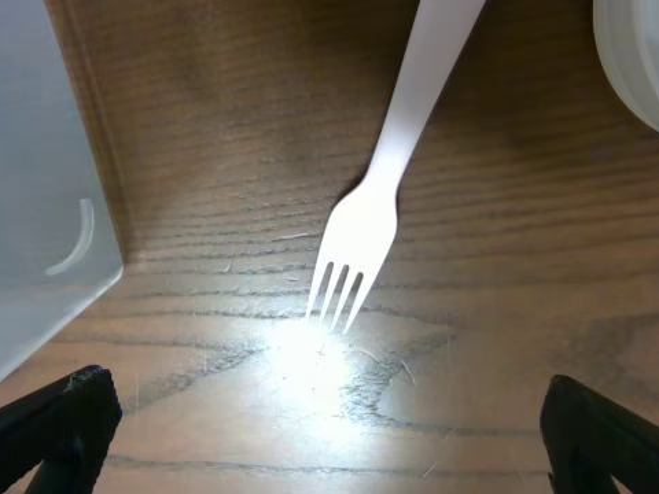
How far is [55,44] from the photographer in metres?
0.162

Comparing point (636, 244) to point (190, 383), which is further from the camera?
point (190, 383)

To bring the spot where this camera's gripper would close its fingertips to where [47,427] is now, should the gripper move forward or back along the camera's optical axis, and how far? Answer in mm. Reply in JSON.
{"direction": "back", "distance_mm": 22}

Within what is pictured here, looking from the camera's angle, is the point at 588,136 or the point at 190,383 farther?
the point at 190,383

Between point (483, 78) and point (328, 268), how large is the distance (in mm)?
89

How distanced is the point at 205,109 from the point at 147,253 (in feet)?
0.210

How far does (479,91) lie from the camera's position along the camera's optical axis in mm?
156

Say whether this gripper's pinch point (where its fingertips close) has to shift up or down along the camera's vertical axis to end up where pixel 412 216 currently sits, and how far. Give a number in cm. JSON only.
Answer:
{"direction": "up", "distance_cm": 4.6}

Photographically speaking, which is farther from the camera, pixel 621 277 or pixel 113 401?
pixel 621 277

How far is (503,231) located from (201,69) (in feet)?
0.417

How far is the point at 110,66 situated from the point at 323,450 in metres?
0.183

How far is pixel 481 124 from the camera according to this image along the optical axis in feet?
0.520

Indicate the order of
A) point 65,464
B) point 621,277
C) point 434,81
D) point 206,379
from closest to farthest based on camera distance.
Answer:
point 65,464 < point 434,81 < point 621,277 < point 206,379

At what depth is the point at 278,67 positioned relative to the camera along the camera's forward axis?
0.522ft

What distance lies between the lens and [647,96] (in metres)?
0.118

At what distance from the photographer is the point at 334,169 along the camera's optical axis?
0.548 feet

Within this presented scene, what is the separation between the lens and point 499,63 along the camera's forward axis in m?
0.153

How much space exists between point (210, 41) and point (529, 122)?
0.117m

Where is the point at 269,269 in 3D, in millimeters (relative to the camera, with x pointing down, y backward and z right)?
(9, -180, -24)

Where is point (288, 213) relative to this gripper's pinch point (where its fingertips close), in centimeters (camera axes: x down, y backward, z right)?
(-4.8, -7.8, -1.4)

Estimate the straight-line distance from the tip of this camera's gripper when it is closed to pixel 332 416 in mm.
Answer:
110

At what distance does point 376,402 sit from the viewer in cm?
19.4

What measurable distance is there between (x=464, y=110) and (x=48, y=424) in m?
0.149

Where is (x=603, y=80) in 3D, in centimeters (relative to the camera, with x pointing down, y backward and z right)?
(-5.7, -15.2, 9.3)

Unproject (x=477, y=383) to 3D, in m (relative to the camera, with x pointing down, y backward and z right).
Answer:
(0.057, -0.187, 0.062)

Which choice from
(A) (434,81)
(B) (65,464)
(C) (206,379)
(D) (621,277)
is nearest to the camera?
(B) (65,464)

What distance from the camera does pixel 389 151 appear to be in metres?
0.158
